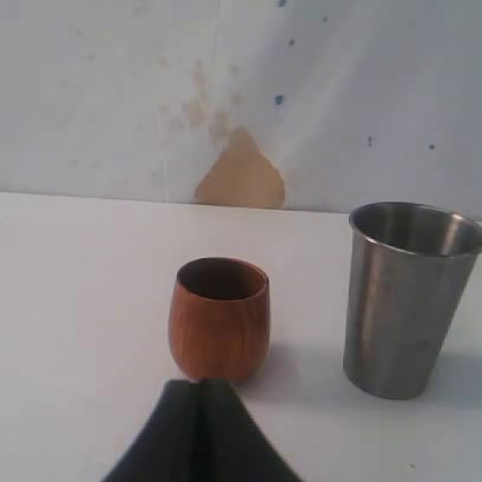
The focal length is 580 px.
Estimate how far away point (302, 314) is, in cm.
50.3
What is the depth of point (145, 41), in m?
0.633
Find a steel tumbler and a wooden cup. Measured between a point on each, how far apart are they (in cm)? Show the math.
Steel tumbler: at (410, 301), depth ≈ 35.4 cm
Wooden cup: at (219, 317), depth ≈ 37.4 cm
Gap in the image plane ≈ 11.5 cm
Depth gap = 37.4 - 35.4 = 2.0 cm
Straight-line distance = √(gap in the image plane² + depth gap²) = √(11.5² + 2.0²) = 11.7 cm
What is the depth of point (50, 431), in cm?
36.7
